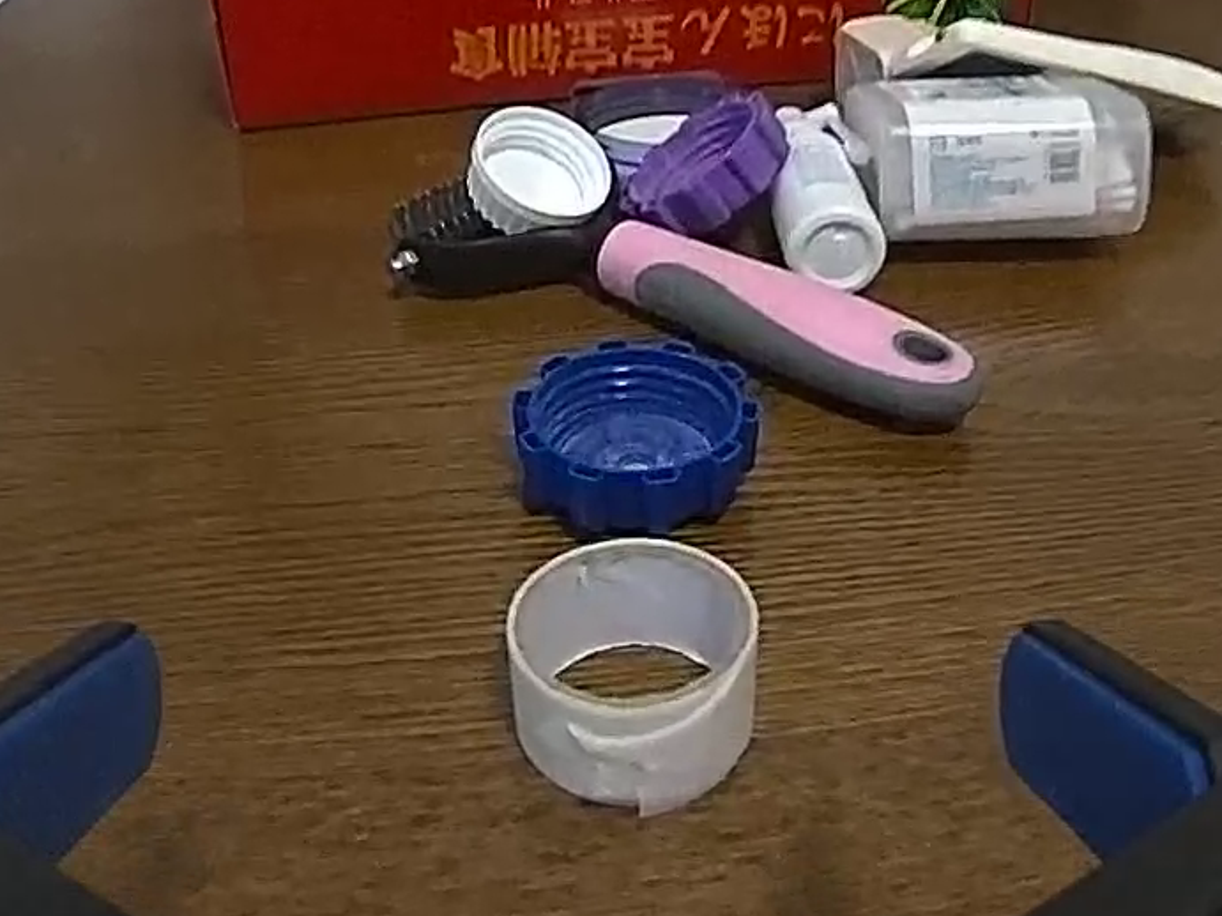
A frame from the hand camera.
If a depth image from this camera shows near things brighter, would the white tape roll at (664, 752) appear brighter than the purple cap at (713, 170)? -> yes
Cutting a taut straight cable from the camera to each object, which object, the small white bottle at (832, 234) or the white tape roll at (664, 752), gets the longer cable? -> the small white bottle
